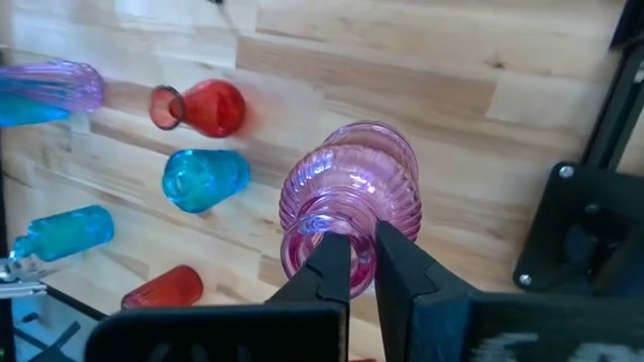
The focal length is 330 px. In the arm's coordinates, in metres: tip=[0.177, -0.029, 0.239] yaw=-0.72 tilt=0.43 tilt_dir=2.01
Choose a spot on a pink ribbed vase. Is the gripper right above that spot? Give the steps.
Pink ribbed vase: at (352, 196)
Where the gripper would land: (435, 157)
Offset right in the picture ≈ -0.006 m
Offset up in the picture ≈ 0.012 m (as if seen from straight overhead; perspective puts the point's pixel below the landing spot)
Picture right, in the arm's axes = (cos(yaw), sin(yaw)) = (cos(-0.72), sin(-0.72)) = (0.752, -0.659)
Picture up, in the arm's axes = (-sin(yaw), cos(yaw)) = (0.659, 0.752)
Move = offset right · picture right + offset up · picture up = -0.006 · (0.752, -0.659) + 0.012 · (0.659, 0.752) = (0.003, 0.013) m
Goal = tip + move = (0.177, -0.029) + (0.003, 0.013) = (0.180, -0.016) m
Distance to move = √(0.003² + 0.013²) = 0.013 m
Lined up (within 0.02 m)? 0.013 < 0.02, so yes
